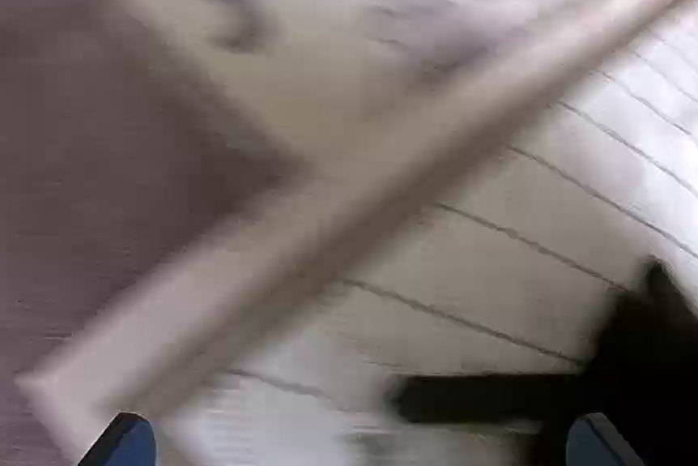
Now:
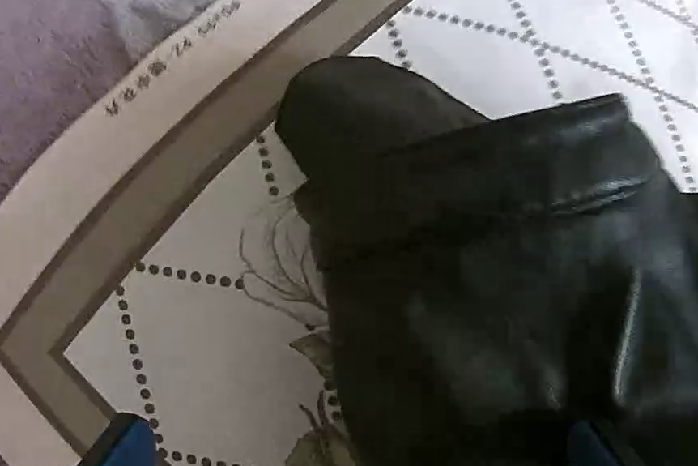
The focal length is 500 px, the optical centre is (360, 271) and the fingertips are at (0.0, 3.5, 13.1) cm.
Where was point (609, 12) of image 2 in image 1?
[585, 217]
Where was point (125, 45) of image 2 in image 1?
[224, 183]
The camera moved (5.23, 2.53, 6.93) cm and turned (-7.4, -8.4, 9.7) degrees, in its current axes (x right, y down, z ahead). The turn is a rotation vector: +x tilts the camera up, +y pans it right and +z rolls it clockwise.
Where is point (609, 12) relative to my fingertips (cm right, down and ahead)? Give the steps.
Match in image 1: (585, 217)
Lens distortion: too large to triangulate
Depth ~ 19.1 cm
Right of the camera ~ 11.7 cm
Down from the camera ~ -12.2 cm
From the fingertips = (right, down, depth) - fingertips = (11.7, -12.2, 19.1) - (0.0, 3.5, 13.1) = (11.7, -15.7, 6.0) cm
If I closed now, would that point be between the fingertips? no
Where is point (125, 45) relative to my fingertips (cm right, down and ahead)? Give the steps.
Match in image 1: (224, 183)
Lens distortion: too large to triangulate
Depth ~ 16.4 cm
Right of the camera ~ -9.1 cm
Down from the camera ~ -8.7 cm
From the fingertips = (right, down, depth) - fingertips = (-9.1, -8.7, 16.4) - (0.0, 3.5, 13.1) = (-9.1, -12.2, 3.3) cm
If I closed now, would that point be between the fingertips? no
